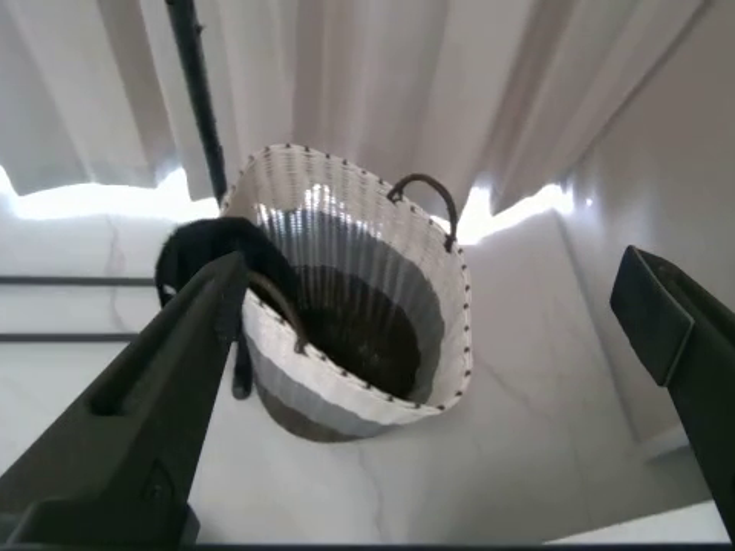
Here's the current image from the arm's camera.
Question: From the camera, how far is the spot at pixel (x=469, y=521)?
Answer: Its depth is about 99.9 centimetres.

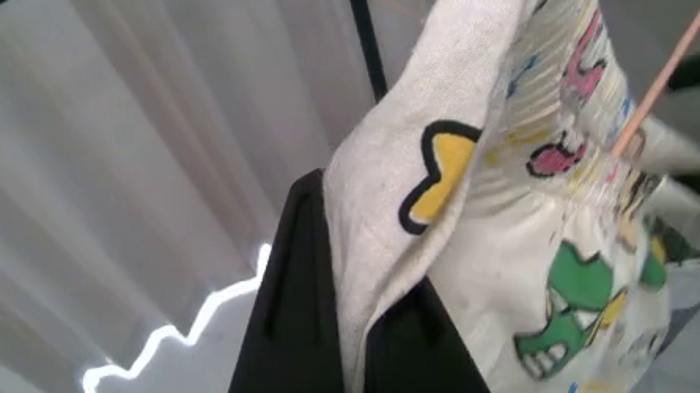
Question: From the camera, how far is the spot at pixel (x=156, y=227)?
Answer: Its depth is about 104.4 centimetres.

